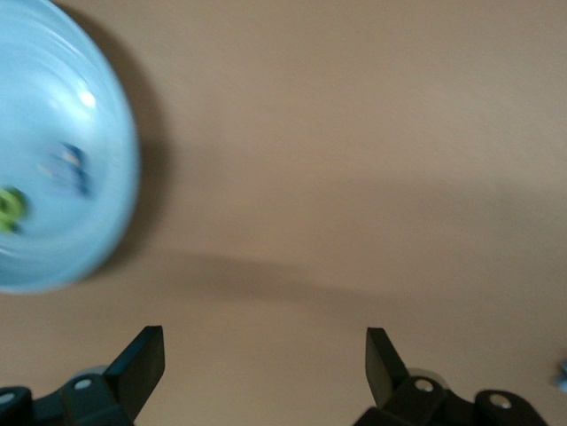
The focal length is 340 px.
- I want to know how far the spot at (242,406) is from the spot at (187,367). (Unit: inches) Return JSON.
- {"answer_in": 2.1}
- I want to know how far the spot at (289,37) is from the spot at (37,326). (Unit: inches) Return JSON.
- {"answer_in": 11.6}
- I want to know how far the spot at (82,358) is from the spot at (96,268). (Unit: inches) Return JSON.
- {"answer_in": 3.3}
